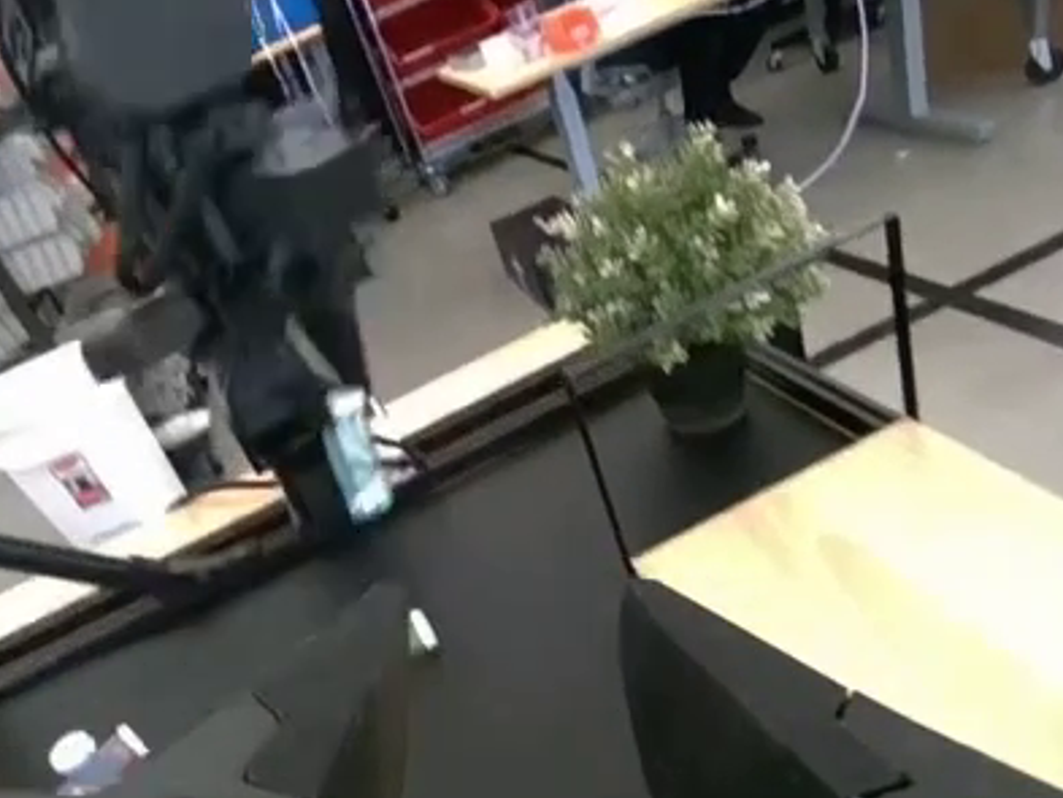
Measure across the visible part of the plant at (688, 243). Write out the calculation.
True span ≈ 16.4 cm
Endpoints: (555, 285), (803, 208)
Apparent span = √((803 − 555)² + (285 − 208)²) = 260 px
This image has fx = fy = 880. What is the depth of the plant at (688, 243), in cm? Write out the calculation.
Distance = focal length × true span ÷ apparent span = 880 × 16.4 ÷ 260 = 55.5 cm
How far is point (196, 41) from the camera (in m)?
0.321
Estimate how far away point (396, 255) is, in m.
3.884
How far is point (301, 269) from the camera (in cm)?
41.2
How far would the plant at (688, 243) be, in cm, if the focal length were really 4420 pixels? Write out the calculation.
Distance = focal length × true span ÷ apparent span = 4420 × 16.4 ÷ 260 = 278.8 cm
